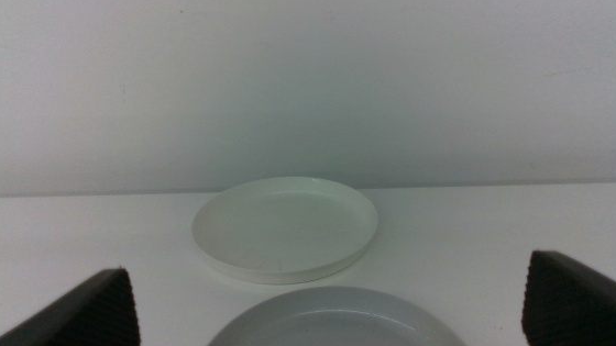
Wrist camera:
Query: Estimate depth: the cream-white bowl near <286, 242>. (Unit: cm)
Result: 49.2 cm
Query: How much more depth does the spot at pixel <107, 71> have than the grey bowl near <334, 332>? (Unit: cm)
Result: 23.3 cm
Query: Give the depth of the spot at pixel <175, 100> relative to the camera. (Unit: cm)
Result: 61.8 cm
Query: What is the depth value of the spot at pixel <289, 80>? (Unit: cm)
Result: 61.1 cm
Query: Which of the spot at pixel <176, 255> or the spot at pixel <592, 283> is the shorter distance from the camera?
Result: The spot at pixel <592, 283>
